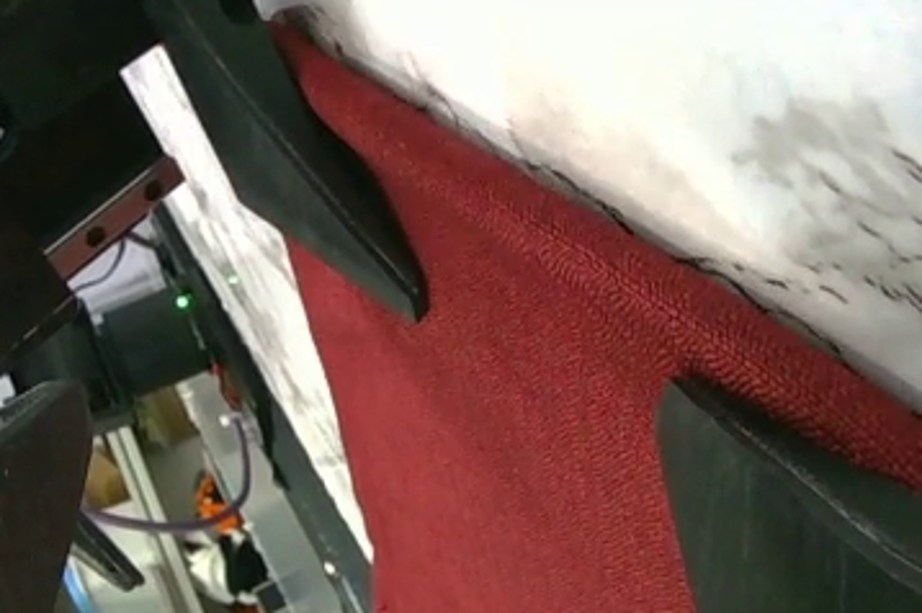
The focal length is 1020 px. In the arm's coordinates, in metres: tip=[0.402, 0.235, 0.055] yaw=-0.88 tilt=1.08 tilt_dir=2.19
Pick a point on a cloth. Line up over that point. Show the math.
Cloth: at (495, 418)
Where the gripper would land: (584, 307)
Gap right in the picture ≈ -0.024 m
Gap up in the picture ≈ -0.061 m
Picture right, in the arm's axes = (cos(yaw), sin(yaw)) = (cos(-0.88), sin(-0.88)) = (0.637, -0.771)
Picture up, in the arm's axes = (-sin(yaw), cos(yaw)) = (0.771, 0.637)
Move = gap right · picture right + gap up · picture up = -0.024 · (0.637, -0.771) + (-0.061) · (0.771, 0.637) = (-0.062, -0.020) m
Goal = tip + move = (0.402, 0.235) + (-0.062, -0.020) = (0.340, 0.215) m
Length of the move = √((-0.062)² + (-0.020)²) = 0.065 m
Lined up before moving (within 0.02 m)? 0.065 ≥ 0.02, so no
